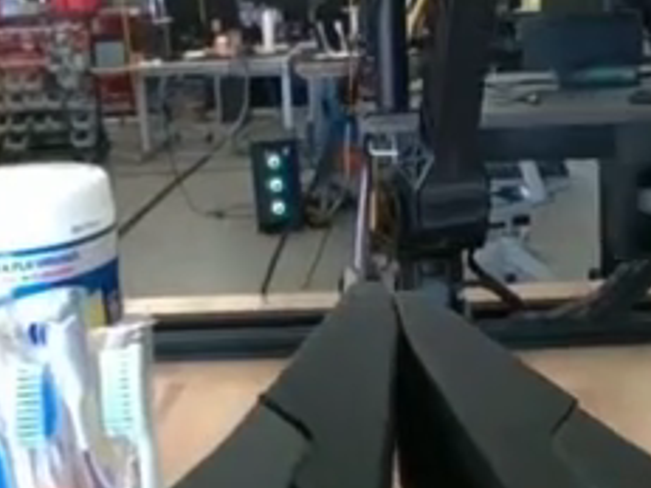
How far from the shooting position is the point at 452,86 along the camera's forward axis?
66.2cm

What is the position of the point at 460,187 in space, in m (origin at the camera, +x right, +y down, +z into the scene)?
(0.104, -0.044, 0.706)

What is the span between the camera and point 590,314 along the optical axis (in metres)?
0.768

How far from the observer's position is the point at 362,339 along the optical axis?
9.1 cm

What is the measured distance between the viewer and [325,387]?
0.260 ft

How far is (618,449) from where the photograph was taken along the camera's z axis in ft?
0.224

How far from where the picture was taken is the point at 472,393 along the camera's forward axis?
0.079m

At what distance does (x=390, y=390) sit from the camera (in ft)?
0.266

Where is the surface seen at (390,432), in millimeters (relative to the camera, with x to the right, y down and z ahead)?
(5, 15, 76)

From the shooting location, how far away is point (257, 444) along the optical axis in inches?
2.70

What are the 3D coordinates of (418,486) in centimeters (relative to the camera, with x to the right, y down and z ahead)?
(0.9, 2.3, 8.9)

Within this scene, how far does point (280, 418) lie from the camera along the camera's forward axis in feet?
0.244
